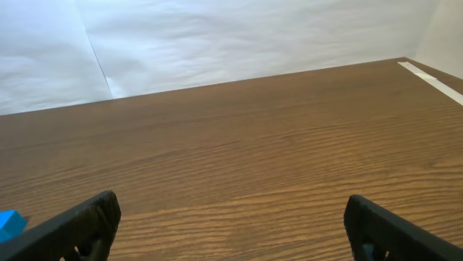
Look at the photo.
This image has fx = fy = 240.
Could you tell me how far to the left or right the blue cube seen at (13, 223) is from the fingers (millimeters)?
272 millimeters to the left
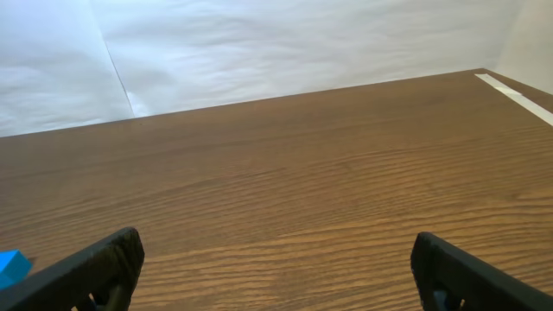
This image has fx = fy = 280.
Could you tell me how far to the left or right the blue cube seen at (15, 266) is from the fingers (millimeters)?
272 millimeters to the left
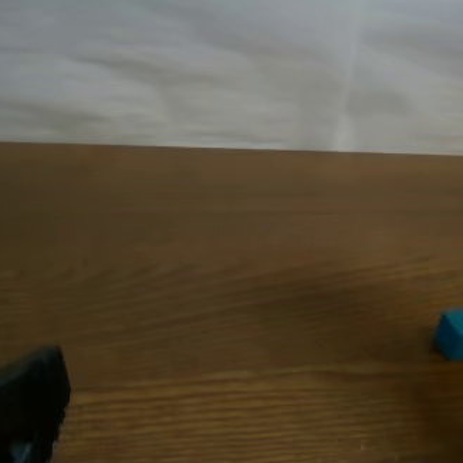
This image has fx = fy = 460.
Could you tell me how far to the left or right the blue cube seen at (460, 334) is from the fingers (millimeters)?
126 millimeters to the right
